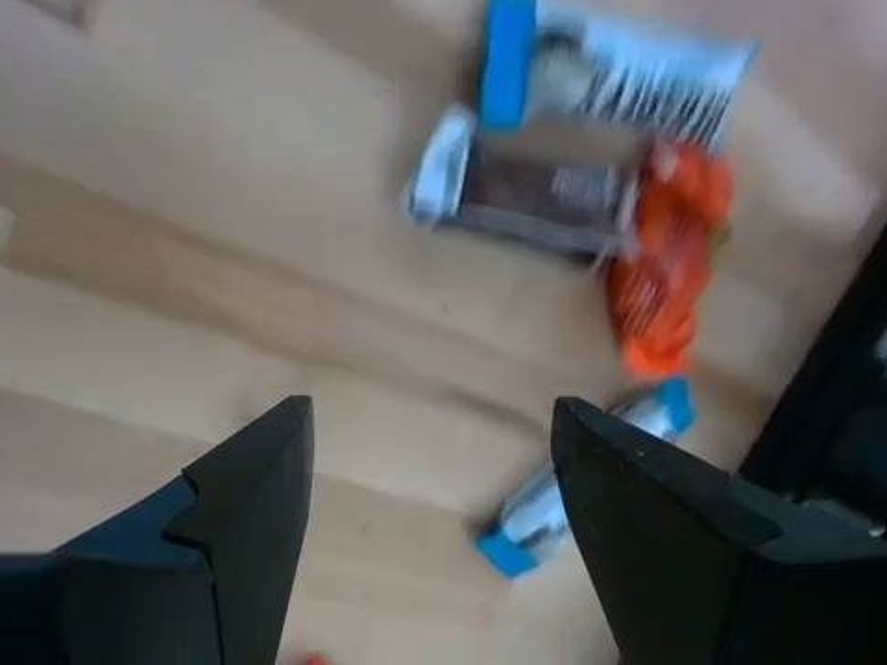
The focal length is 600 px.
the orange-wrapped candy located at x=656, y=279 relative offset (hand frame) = 7.1 cm right, 0.5 cm up, 8.3 cm forward
